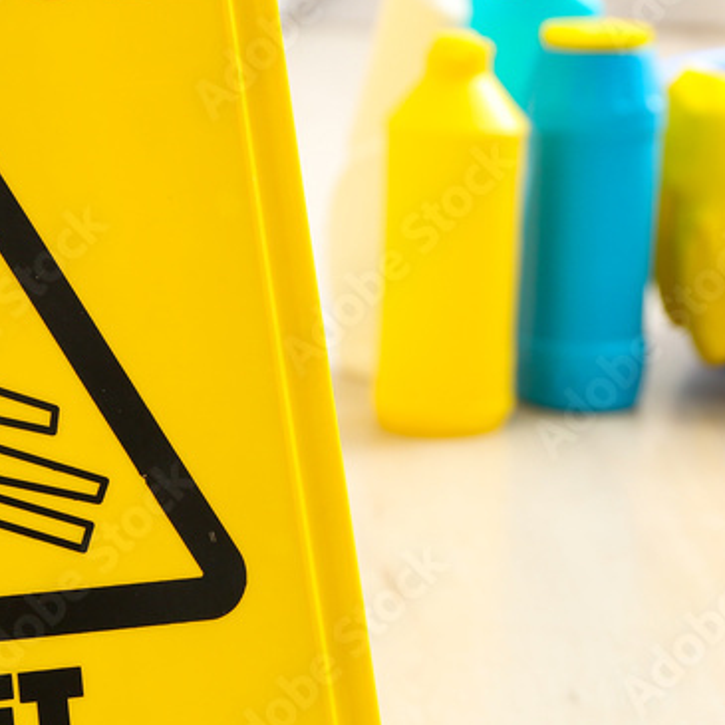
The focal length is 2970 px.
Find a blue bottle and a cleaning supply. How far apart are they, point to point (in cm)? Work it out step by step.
Blue bottle: at (590, 215), depth: about 155.3 cm
Cleaning supply: at (394, 66), depth: about 162.0 cm
Gap across the image: about 12.9 cm
Depth gap = 162.0 - 155.3 = 6.7 cm
Distance = sqrt(gap across the image^2 + depth gap^2) = sqrt(12.9^2 + 6.7^2) = 14.5 cm
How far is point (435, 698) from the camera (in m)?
1.295
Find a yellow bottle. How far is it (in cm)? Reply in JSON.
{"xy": [451, 249], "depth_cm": 152.3}
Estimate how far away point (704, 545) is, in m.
1.440
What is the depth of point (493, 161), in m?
1.515
